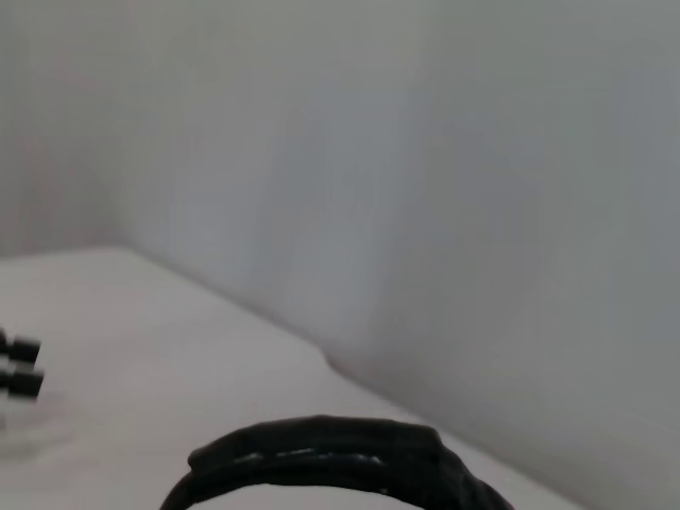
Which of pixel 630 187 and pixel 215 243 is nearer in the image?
pixel 630 187

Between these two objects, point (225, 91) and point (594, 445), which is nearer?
point (594, 445)

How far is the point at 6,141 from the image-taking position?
110.2cm

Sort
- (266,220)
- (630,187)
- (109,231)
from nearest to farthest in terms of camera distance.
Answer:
1. (630,187)
2. (266,220)
3. (109,231)

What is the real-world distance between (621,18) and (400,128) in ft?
0.631

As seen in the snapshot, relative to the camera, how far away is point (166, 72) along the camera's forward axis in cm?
77.1

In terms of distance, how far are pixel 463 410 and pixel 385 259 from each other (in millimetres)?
148

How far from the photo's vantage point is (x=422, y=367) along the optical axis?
1.883ft

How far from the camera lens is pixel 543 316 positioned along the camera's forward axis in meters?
0.490

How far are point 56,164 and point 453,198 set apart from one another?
712 millimetres

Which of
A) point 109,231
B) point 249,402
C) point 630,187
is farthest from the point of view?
point 109,231

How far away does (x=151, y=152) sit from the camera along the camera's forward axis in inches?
32.21

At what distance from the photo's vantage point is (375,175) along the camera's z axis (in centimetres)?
57.9

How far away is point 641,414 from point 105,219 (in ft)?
2.431

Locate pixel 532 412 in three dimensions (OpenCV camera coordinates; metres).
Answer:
(0.145, 0.122, 0.507)

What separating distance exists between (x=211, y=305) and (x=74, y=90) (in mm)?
417

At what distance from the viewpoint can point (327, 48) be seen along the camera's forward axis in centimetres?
59.4

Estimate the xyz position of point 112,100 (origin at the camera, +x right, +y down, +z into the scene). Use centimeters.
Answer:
(-31.2, -20.7, 86.1)

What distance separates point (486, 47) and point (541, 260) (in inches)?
6.55

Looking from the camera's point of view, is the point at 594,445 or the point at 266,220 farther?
the point at 266,220

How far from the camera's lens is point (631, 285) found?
0.444 metres

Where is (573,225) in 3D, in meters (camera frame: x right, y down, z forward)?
(0.162, -0.022, 0.464)

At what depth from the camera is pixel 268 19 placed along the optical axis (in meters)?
0.642
